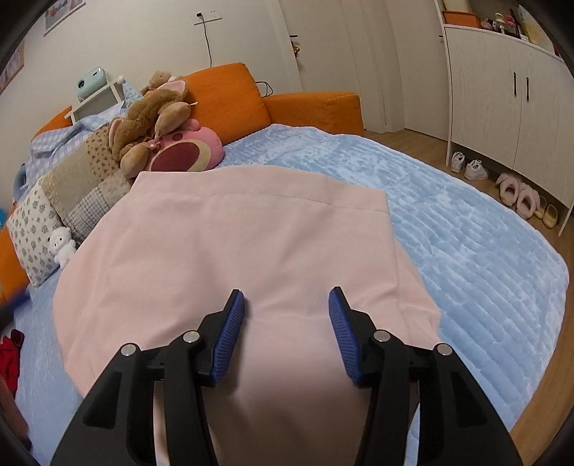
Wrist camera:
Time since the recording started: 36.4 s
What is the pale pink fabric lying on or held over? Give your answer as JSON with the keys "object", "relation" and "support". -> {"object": "pale pink fabric", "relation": "on", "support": "bed"}
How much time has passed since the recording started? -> 36.4 seconds have passed since the recording started.
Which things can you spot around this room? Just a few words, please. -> Bed, pink fabric, pillows, plush toys, shoes, cabinet, black grippers
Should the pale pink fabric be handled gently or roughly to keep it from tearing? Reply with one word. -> Gently
Between the spot at pixel (239,320) and the blue quilted bedspread at (466,222), which is further from where the shot was taken? Return JSON. -> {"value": "blue quilted bedspread at (466,222)"}
